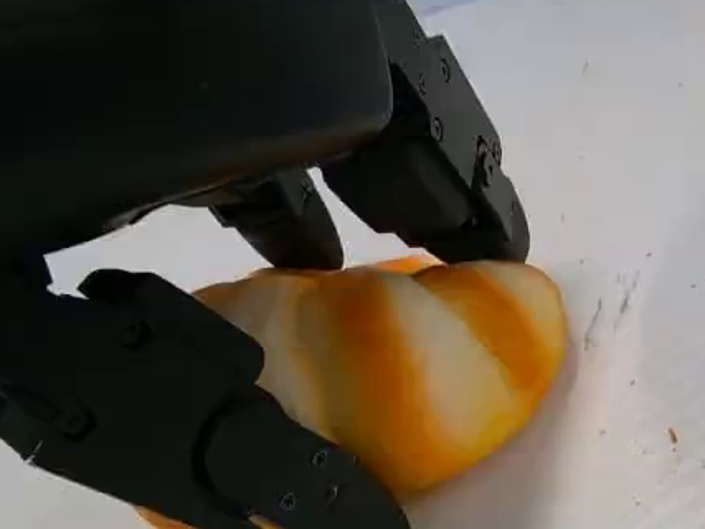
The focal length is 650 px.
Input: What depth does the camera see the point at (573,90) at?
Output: Roughly 11.2 inches.
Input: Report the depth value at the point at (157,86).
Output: Roughly 2.5 inches.
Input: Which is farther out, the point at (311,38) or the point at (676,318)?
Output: The point at (676,318).
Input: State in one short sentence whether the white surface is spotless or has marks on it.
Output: The white surface has small specks and dark smudges on it.
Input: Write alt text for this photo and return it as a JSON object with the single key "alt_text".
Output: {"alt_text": "Black robotic fingers around an orange and cream striped, bread-like item on a white surface."}
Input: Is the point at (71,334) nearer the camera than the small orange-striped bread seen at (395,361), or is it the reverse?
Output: The point at (71,334).
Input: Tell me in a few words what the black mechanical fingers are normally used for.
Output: Gripping and holding objects
